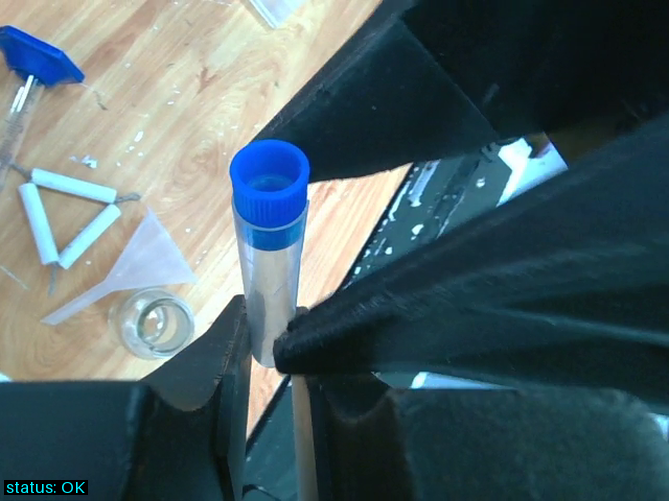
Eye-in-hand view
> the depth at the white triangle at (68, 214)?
0.311 m
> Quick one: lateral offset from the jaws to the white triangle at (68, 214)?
left 0.144 m
